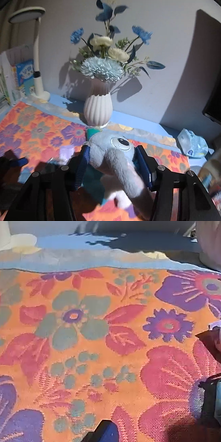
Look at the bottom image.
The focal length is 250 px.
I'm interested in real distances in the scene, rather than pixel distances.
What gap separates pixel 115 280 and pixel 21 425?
0.167m

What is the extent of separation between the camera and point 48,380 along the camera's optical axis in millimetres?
168

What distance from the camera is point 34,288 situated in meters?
0.261

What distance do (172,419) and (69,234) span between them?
0.375m

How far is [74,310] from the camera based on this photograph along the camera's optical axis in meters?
0.224

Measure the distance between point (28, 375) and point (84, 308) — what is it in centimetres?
8.1

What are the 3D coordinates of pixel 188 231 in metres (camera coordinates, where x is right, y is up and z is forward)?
(0.119, 0.171, 0.376)

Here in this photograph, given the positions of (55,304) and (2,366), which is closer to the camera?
(2,366)

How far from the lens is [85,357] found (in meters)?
0.181

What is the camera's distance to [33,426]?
143 mm

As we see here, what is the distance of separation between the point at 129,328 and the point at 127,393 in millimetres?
61

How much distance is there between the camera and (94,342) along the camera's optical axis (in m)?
0.191

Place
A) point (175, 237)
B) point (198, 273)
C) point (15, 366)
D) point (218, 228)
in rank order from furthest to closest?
1. point (175, 237)
2. point (198, 273)
3. point (218, 228)
4. point (15, 366)

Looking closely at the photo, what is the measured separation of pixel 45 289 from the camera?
257 millimetres

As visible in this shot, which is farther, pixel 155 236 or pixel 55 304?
pixel 155 236

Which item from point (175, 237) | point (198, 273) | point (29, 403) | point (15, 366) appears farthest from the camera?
point (175, 237)

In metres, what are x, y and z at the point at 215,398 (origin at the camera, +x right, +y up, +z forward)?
(0.059, -0.038, 0.129)

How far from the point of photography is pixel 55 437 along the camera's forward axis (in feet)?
0.446

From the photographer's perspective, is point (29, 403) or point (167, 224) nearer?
point (29, 403)

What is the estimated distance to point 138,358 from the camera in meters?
0.175

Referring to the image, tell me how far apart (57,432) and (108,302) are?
0.417 feet

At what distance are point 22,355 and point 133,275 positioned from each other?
0.141 meters

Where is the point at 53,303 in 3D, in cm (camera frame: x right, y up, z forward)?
(-5.6, 2.7, 23.6)
